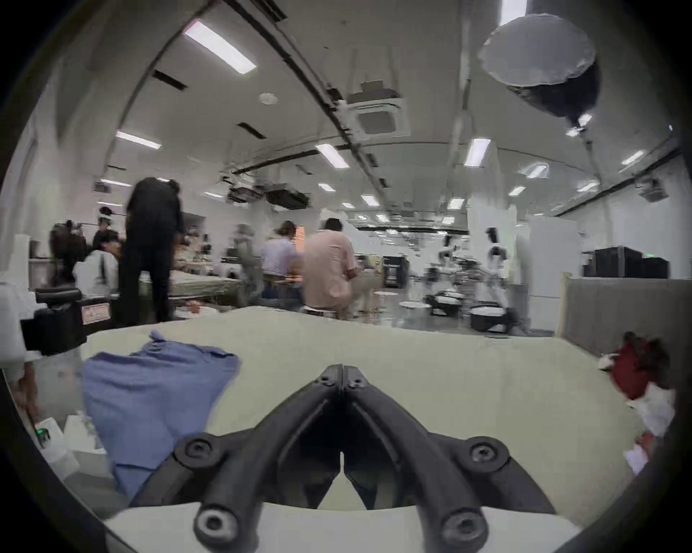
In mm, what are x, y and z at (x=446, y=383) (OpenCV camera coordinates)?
(281, 298, 481)

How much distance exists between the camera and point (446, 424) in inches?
12.34

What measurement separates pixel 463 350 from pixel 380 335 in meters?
0.381

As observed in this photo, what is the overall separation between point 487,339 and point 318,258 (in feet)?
4.051

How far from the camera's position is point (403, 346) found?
2.548 feet

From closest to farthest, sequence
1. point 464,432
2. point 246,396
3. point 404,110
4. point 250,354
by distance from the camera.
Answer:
point 464,432
point 246,396
point 250,354
point 404,110

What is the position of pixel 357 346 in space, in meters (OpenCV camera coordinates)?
(0.047, 0.271, 0.763)

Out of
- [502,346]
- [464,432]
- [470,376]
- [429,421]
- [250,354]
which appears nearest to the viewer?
[464,432]

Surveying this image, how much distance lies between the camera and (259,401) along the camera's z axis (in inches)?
14.68

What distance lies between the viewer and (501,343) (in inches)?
29.64

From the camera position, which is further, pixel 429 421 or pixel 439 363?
pixel 439 363

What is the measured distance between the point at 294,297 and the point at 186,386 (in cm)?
152.2

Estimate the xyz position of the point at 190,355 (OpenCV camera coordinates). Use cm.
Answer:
(-47.5, 24.2, 48.2)

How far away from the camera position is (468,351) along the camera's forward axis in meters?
0.701

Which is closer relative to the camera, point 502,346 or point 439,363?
point 439,363

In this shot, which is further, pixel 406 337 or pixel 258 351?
pixel 406 337

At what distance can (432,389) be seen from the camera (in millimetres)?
458

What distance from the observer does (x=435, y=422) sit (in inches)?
12.77

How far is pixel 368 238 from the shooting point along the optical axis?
22.826 ft

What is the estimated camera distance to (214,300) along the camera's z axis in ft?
6.007

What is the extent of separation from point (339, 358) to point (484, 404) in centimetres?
45.9

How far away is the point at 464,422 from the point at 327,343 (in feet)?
1.869

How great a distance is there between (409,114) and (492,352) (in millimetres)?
3302
